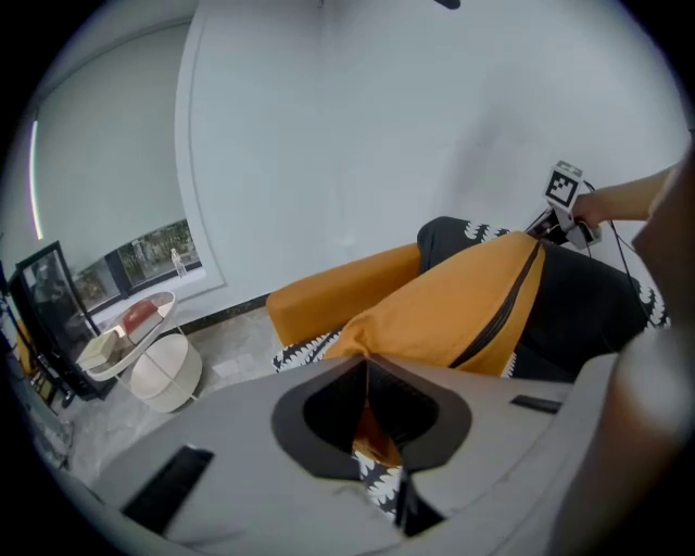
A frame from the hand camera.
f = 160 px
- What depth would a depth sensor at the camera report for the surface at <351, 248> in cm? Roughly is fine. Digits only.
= 111
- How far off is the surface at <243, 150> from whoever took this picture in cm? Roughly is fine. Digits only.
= 72
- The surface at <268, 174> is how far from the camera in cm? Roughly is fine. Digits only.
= 85
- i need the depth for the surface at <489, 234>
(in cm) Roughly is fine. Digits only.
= 42
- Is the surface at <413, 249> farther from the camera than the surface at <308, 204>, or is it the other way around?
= surface at <308, 204>
